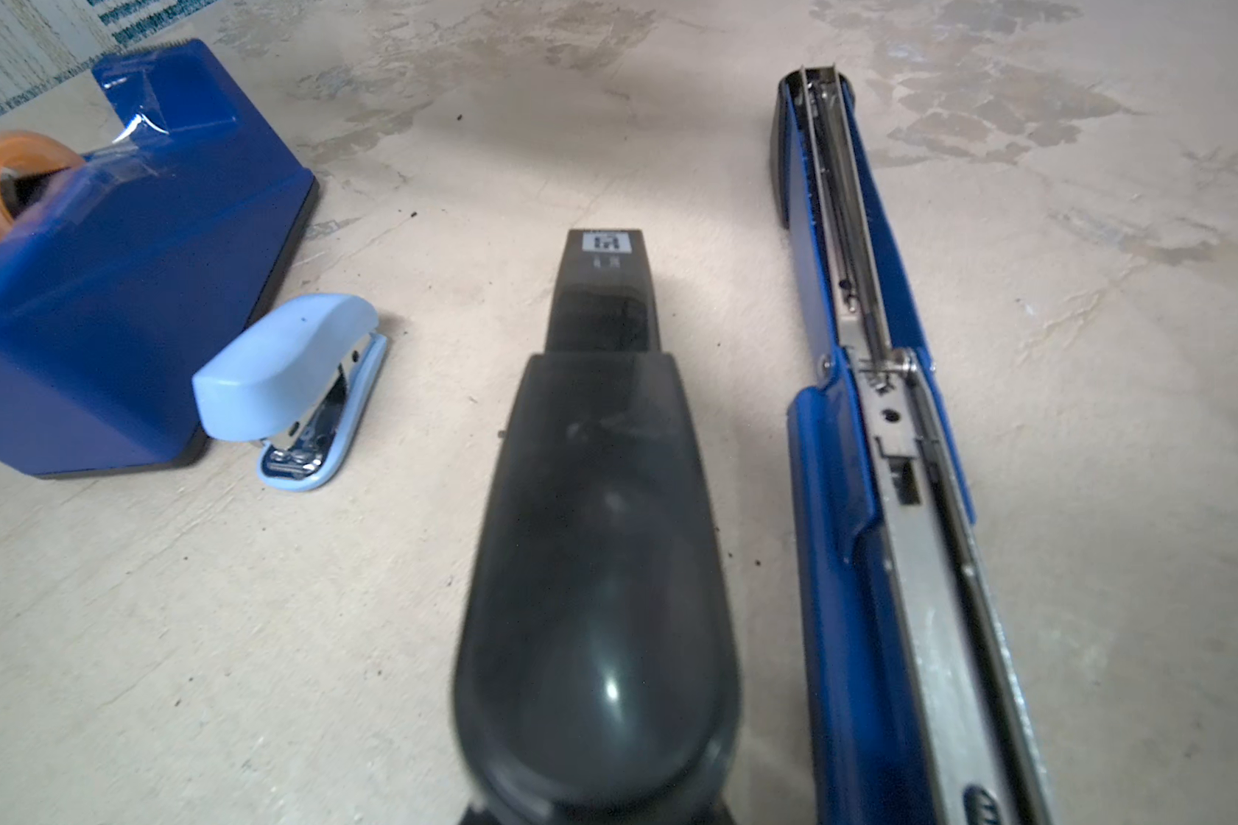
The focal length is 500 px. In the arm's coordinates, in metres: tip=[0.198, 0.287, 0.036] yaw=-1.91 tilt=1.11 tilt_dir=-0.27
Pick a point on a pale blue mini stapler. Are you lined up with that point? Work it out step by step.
Pale blue mini stapler: pixel (285, 386)
Going straight down, the gripper lands at: (603, 712)
Offset right in the image ≈ -0.083 m
Offset up in the image ≈ 0.072 m
Image right, in the arm's axes = (cos(yaw), sin(yaw)) = (cos(-1.91), sin(-1.91)) = (-0.333, -0.943)
Image up, in the arm's axes = (-sin(yaw), cos(yaw)) = (0.943, -0.333)
Move = offset right × image right + offset up × image up = -0.083 × (-0.333, -0.943) + 0.072 × (0.943, -0.333) = (0.096, 0.054) m
Target = tip + move = (0.198, 0.287) + (0.096, 0.054) = (0.294, 0.341) m
Distance to move = √(0.096² + 0.054²) = 0.110 m
Lined up (within 0.02 m)? 0.110 ≥ 0.02, so no
